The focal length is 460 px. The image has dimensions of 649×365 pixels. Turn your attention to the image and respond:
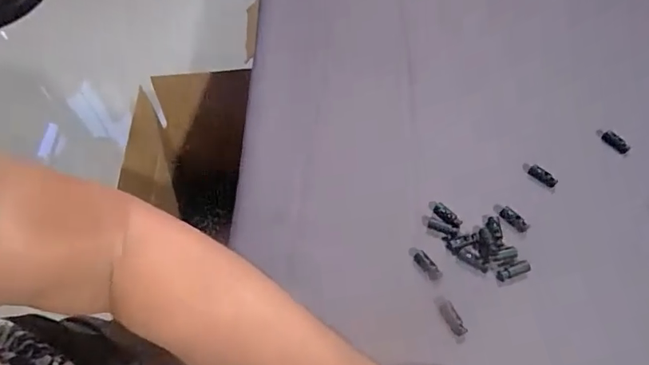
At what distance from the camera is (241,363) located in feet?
0.882

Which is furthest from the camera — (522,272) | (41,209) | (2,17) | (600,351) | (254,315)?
(2,17)

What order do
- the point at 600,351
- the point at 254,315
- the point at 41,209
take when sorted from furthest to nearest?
1. the point at 600,351
2. the point at 254,315
3. the point at 41,209

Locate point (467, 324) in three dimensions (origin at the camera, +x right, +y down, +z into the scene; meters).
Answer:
(0.197, 0.196, 0.628)

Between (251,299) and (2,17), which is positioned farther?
(2,17)

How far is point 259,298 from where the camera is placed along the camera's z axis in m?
0.285

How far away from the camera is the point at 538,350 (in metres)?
0.601

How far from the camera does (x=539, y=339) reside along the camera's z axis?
0.598m

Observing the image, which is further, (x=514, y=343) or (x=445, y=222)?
(x=514, y=343)

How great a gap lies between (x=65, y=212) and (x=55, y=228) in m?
0.014

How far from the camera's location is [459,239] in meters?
0.355

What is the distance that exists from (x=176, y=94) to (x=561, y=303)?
26.44 inches

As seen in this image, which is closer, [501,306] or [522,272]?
[522,272]

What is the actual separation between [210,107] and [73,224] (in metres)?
0.575

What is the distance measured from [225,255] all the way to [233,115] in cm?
54.8

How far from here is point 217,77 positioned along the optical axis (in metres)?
0.768

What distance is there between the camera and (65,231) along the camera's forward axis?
0.252 meters

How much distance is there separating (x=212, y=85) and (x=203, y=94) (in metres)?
0.030

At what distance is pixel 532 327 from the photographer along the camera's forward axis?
599 millimetres

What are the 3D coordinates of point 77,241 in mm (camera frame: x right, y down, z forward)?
(-138, 33, 256)

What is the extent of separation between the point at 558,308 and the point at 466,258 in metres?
0.312

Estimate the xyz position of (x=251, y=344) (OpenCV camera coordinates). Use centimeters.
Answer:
(-4.3, 9.5, 26.9)

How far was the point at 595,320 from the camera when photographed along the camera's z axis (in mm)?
566
